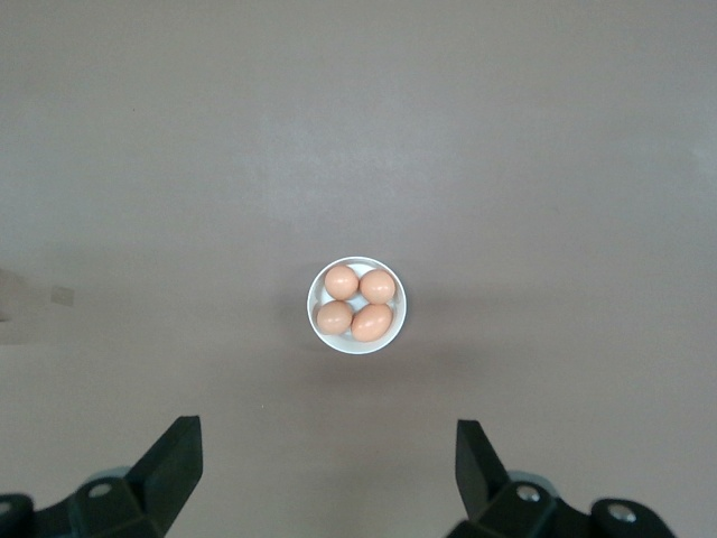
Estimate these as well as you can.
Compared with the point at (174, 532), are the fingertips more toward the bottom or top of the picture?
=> Top.
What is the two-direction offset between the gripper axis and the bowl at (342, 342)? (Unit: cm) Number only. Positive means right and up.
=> -0.9, -7.0
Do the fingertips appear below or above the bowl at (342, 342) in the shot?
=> Below.
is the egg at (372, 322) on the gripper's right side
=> Yep.
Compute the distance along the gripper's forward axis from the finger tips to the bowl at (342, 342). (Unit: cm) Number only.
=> 36.1
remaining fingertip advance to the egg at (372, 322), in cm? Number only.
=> 34.9
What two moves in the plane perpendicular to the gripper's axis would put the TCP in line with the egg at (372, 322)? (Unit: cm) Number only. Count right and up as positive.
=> 2.7, -4.2
